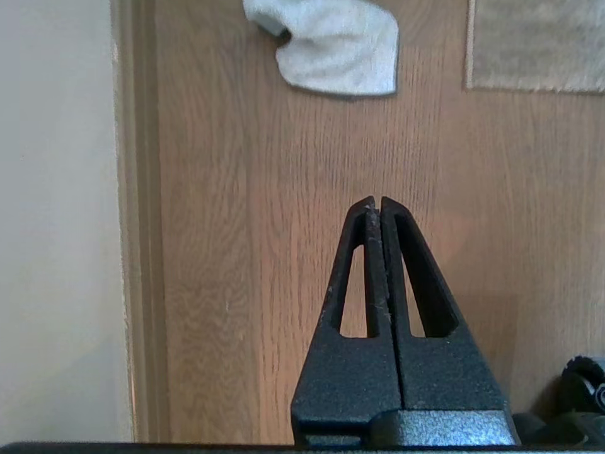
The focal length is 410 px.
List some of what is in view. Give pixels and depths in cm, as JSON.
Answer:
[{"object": "cloth", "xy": [336, 53], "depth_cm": 49.9}]

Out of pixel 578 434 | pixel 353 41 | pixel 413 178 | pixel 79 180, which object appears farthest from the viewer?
pixel 413 178

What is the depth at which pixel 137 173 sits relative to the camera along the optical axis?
1.701 ft

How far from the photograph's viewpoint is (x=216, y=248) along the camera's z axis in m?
0.583

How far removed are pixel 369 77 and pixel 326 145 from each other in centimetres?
10.3

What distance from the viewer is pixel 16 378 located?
37.1cm

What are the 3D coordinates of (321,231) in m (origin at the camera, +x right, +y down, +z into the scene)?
(0.027, 0.007, 0.566)

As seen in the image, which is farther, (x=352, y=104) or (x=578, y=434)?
(x=352, y=104)

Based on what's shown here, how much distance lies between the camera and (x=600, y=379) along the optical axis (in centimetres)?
46.3

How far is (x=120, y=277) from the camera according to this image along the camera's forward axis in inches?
20.39

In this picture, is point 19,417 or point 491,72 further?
point 491,72

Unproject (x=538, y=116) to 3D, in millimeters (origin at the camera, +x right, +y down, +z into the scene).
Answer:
(311, -145, 514)

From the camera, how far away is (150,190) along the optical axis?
552 millimetres

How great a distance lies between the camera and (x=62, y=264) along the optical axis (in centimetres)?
41.5

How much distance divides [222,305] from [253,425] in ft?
0.628

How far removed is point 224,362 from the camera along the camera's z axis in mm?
606

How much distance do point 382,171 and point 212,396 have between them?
16.14 inches

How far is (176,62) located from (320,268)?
33.0cm
